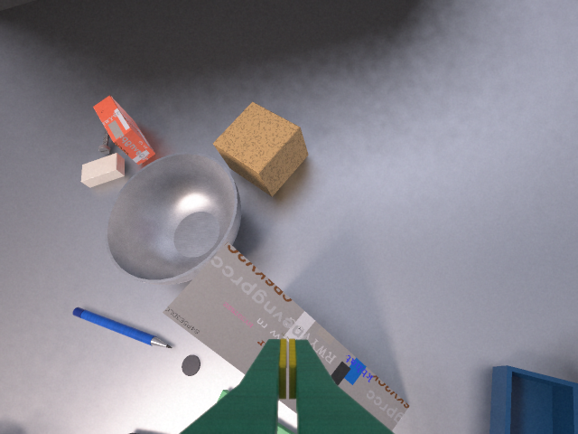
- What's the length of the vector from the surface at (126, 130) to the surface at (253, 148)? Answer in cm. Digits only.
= 18
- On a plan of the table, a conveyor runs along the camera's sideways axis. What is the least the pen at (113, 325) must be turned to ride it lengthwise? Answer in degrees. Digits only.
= 18
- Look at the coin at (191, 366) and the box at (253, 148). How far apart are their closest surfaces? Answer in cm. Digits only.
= 19
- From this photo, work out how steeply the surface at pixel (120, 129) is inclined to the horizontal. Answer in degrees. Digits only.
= 1
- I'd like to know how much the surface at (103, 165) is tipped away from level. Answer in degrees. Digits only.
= 0
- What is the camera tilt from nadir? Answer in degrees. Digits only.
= 28
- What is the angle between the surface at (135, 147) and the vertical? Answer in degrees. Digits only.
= 0
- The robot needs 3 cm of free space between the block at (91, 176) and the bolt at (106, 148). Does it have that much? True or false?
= False.
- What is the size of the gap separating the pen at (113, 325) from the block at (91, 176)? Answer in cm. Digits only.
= 17
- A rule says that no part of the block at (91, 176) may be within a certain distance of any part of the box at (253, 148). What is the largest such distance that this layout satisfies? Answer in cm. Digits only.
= 16
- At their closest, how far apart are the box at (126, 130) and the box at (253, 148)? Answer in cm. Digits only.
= 12
